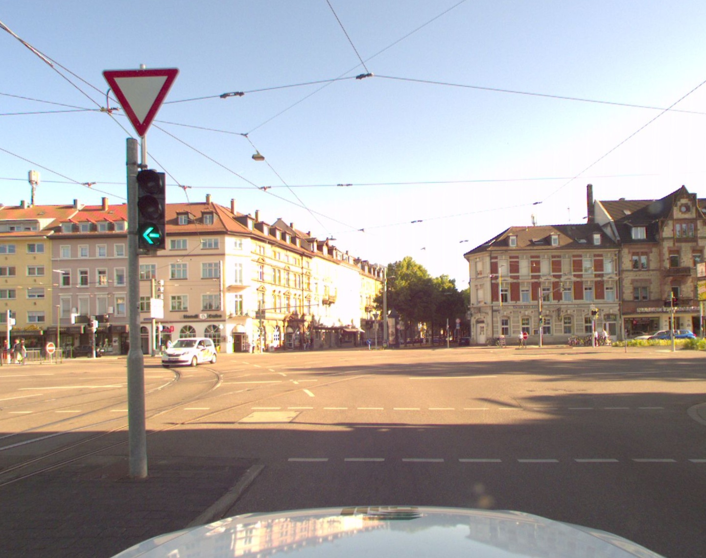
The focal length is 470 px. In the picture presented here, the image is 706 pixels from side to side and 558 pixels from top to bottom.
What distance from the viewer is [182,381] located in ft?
52.1

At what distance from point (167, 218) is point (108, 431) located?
3966mm

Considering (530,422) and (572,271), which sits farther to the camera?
(572,271)

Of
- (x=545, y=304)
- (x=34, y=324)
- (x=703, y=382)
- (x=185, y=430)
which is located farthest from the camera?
(x=34, y=324)

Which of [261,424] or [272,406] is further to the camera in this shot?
[272,406]

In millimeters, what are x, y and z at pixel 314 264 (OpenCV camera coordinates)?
(-5992, -2109, 77520)

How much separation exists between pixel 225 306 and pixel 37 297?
75.0ft

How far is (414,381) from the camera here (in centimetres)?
1422

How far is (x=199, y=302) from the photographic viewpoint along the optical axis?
57.7 m

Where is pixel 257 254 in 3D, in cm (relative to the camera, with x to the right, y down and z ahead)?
(-1185, -288, 6121)

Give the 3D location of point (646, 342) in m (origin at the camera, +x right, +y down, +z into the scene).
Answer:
(23.33, 5.02, 36.24)

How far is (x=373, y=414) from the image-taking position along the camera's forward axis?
8400 mm

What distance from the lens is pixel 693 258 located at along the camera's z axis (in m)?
54.0

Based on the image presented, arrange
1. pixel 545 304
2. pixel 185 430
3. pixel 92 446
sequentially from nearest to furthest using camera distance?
pixel 92 446 < pixel 185 430 < pixel 545 304

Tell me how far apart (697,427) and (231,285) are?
54318 millimetres

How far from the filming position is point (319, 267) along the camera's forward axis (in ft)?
261

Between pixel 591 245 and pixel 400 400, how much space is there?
174 ft

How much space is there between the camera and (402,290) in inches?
2583

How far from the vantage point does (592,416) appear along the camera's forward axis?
801 centimetres

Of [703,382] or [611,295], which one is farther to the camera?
[611,295]

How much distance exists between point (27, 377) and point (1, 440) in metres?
15.0

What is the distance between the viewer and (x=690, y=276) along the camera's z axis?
52995 mm

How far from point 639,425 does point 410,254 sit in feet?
208
